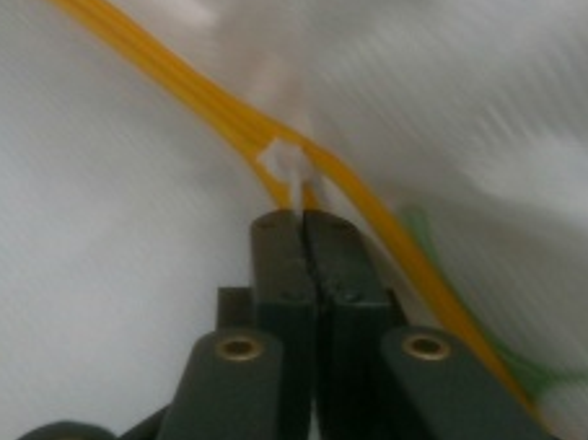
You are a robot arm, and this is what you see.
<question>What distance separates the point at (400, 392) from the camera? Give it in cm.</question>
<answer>7.0 centimeters.</answer>
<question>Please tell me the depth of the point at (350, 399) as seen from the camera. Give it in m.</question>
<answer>0.084 meters.</answer>
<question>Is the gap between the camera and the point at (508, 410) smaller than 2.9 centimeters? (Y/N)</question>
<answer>N.</answer>
